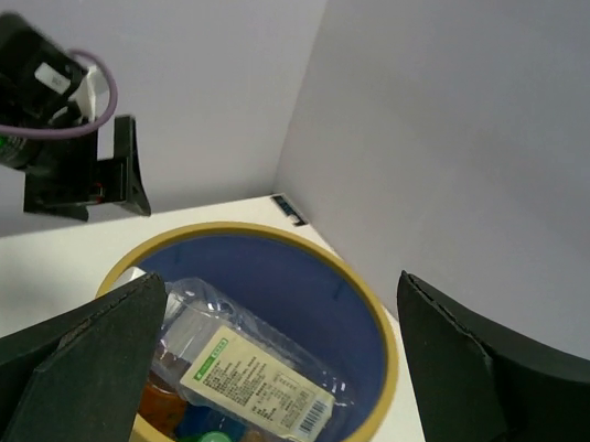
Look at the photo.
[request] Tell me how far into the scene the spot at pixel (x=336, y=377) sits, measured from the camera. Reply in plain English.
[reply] 15.3 inches from the camera.
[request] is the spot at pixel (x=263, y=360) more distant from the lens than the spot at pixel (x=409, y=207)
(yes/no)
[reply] No
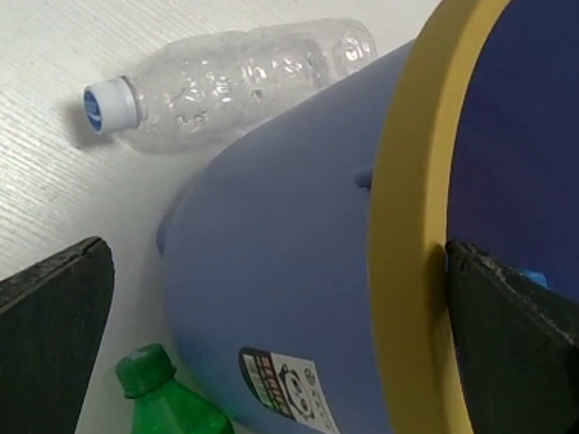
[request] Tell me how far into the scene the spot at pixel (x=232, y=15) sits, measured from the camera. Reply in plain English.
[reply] 17.3 inches from the camera.
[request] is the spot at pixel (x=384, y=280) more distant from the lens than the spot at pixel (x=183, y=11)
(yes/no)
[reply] No
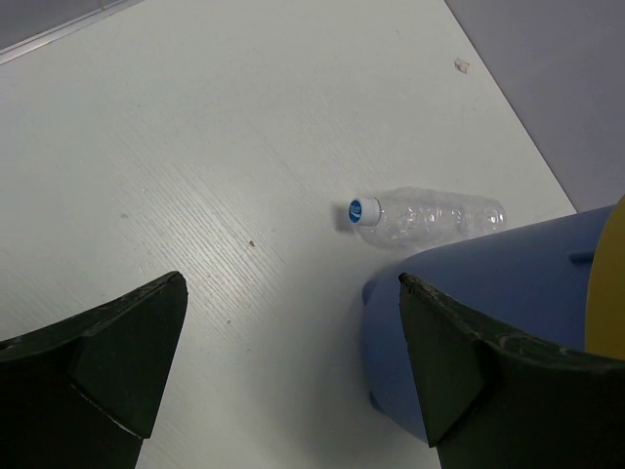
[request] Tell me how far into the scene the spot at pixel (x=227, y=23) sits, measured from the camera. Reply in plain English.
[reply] 16.1 inches from the camera.
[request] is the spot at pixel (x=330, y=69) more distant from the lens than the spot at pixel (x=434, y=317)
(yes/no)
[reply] Yes
